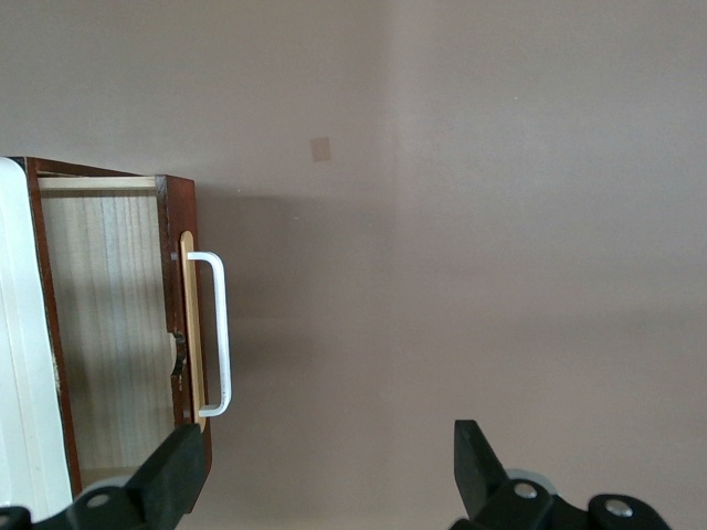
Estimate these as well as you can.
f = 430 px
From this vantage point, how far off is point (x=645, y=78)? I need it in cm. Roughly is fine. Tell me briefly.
The camera sees point (x=645, y=78) at a depth of 56 centimetres.

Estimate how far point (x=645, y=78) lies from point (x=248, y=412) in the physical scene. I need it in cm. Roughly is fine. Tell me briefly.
From point (x=248, y=412) to point (x=645, y=78) it is 71 centimetres.

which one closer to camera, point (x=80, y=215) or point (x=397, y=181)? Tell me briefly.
In the comparison between point (x=80, y=215) and point (x=397, y=181), the closer to the camera is point (x=80, y=215).

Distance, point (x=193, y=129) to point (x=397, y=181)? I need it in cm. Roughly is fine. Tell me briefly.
Measured point to point, point (x=193, y=129) and point (x=397, y=181) are 27 centimetres apart.

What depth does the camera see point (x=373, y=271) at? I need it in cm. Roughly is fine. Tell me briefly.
The range from the camera to point (x=373, y=271) is 59 centimetres.

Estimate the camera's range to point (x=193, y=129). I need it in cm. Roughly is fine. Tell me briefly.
Point (x=193, y=129) lies at roughly 55 centimetres from the camera.

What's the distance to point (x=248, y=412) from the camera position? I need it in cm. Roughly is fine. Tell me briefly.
From where the picture was taken, point (x=248, y=412) is about 61 centimetres away.

